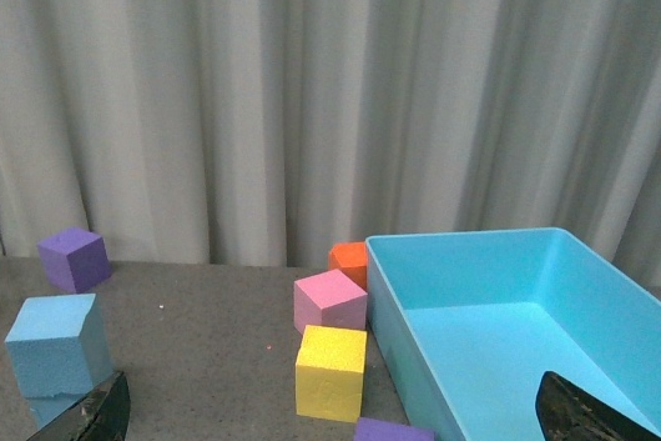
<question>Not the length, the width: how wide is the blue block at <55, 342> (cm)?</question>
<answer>My estimate is 8.0 cm.</answer>
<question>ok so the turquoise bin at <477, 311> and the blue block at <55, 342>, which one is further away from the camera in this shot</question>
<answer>It's the turquoise bin.</answer>
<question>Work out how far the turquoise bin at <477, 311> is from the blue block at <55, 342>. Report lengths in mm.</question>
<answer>They're about 468 mm apart.</answer>
